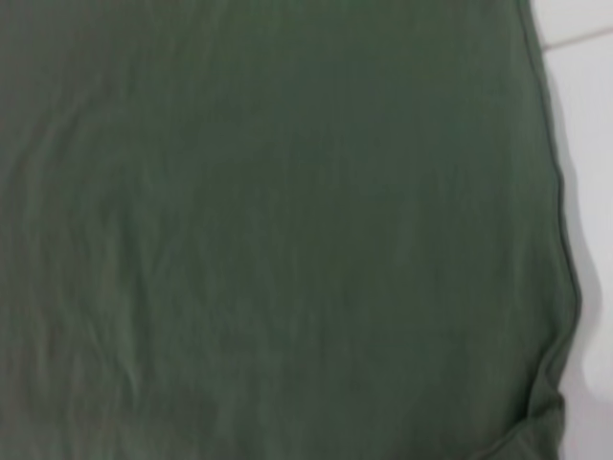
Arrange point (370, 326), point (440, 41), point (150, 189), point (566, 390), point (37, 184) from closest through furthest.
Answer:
point (566, 390), point (370, 326), point (440, 41), point (150, 189), point (37, 184)

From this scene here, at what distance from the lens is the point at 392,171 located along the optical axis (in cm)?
30.9

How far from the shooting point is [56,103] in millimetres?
472

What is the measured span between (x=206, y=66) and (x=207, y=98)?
0.089 ft

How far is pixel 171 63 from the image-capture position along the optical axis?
0.424m

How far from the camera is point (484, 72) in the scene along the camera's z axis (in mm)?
305

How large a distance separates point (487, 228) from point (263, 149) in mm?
147

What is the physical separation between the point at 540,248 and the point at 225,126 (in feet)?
0.696

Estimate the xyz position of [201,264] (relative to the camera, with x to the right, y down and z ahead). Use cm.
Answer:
(-6.6, 1.9, 34.6)

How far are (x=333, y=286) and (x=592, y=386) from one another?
0.411ft

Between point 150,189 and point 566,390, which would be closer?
point 566,390

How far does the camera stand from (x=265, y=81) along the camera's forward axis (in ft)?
1.230

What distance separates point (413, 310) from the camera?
276mm

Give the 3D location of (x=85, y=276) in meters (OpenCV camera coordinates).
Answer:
(-0.150, 0.029, 0.387)

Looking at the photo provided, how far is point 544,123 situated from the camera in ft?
0.912

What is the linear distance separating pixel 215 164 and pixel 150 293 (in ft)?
0.295

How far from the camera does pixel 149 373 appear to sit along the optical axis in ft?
1.097

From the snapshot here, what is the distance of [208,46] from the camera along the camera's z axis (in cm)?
41.3

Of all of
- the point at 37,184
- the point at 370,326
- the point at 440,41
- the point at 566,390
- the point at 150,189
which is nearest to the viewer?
the point at 566,390

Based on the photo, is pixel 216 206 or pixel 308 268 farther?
pixel 216 206

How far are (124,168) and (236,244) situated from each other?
0.122 m

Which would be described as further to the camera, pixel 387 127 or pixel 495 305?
pixel 387 127

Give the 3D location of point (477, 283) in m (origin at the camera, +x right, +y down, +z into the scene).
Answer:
(0.076, 0.023, 0.266)
